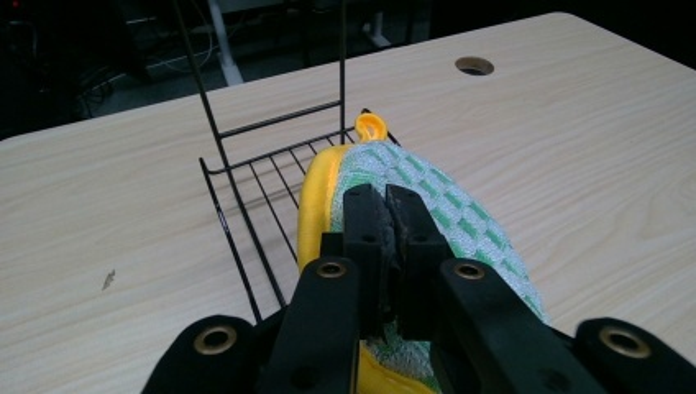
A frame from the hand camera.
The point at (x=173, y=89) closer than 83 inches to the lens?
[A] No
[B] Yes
[B] Yes
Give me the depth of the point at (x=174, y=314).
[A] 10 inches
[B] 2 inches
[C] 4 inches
[A] 10 inches
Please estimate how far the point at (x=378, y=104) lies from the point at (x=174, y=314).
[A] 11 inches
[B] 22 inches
[A] 11 inches
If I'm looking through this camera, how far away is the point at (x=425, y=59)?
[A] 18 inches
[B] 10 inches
[A] 18 inches
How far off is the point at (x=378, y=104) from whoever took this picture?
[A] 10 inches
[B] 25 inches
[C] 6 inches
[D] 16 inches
[D] 16 inches
